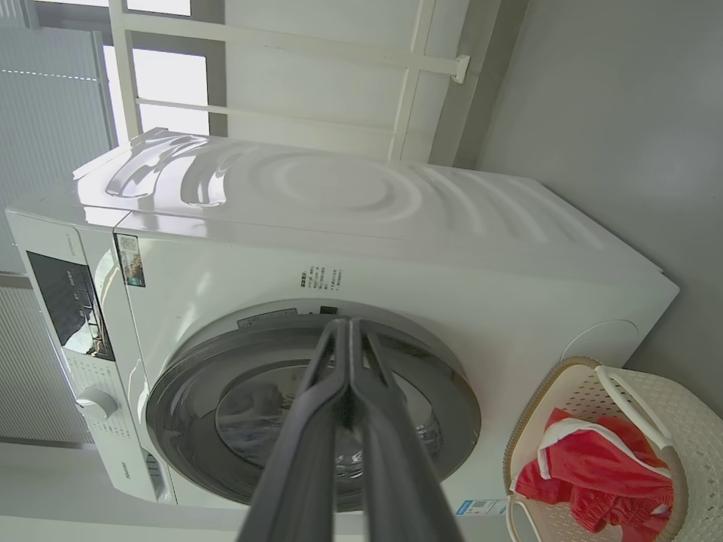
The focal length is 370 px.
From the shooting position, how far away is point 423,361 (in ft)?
1.394

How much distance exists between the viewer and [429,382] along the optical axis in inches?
17.70

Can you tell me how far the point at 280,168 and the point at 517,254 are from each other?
36.1 cm

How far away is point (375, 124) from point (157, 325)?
0.948 m

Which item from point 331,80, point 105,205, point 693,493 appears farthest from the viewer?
point 331,80

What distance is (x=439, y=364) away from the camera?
0.432 metres

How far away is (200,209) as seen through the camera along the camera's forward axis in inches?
16.43

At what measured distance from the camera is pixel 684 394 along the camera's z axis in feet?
1.299

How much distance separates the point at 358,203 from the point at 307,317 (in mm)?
180

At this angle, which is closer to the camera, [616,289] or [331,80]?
[616,289]

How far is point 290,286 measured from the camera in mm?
406

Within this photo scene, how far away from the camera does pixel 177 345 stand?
0.432 m

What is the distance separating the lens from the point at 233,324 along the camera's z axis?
415 mm

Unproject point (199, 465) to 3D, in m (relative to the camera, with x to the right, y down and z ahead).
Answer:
(-0.241, 0.290, 0.534)

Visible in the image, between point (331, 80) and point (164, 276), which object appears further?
point (331, 80)

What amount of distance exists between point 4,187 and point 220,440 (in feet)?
4.854

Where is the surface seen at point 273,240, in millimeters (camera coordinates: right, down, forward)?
(-95, -33, 394)

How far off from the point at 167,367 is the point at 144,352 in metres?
0.041

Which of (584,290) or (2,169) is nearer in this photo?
(584,290)

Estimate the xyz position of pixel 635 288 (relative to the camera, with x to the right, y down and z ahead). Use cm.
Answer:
(31.8, 2.0, 44.6)

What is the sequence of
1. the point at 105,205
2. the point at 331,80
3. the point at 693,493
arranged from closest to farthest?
the point at 693,493 < the point at 105,205 < the point at 331,80

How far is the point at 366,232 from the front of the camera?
0.434 meters

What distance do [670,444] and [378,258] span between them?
0.306 m
